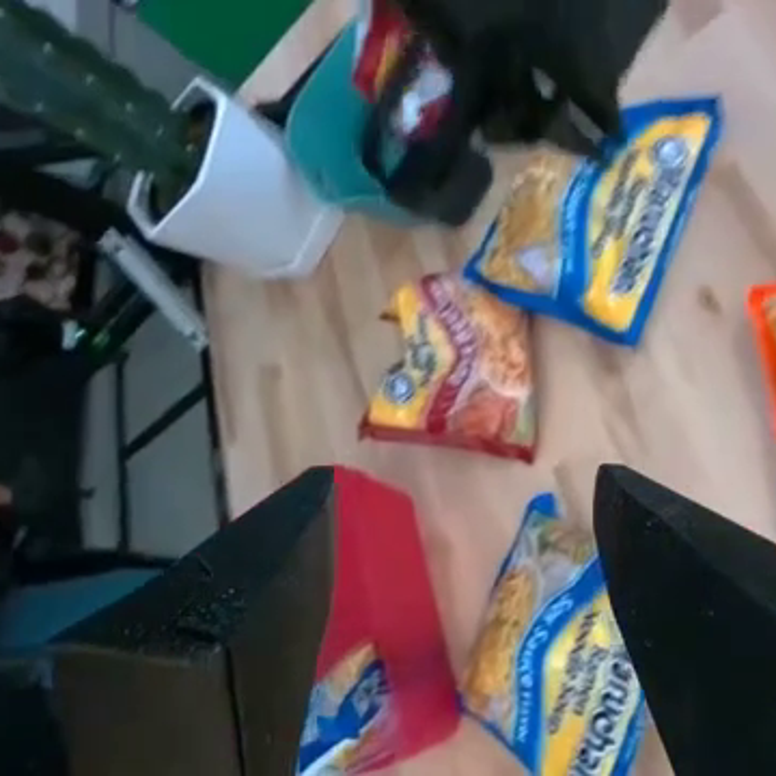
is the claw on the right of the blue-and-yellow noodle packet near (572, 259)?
No.
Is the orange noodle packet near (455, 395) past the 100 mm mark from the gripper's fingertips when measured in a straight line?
Yes.
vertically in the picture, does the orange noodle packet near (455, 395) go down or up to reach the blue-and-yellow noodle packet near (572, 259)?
Up.
